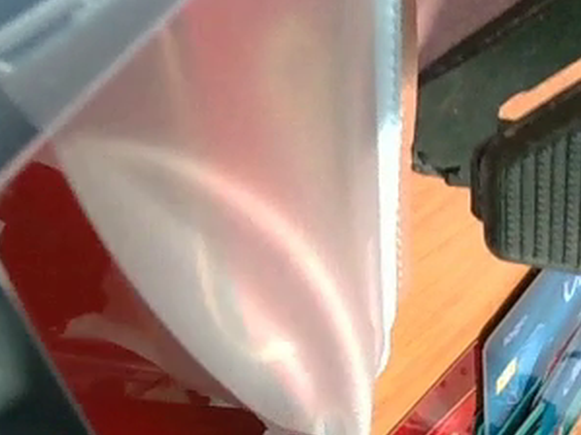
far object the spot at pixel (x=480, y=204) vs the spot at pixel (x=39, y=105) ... The spot at pixel (x=480, y=204).
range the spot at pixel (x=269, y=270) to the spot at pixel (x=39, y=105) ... 42mm.
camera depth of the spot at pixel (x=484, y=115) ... 119mm.
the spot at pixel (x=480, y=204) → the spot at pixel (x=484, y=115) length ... 28mm.
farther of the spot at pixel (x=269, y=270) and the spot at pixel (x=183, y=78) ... The spot at pixel (x=269, y=270).
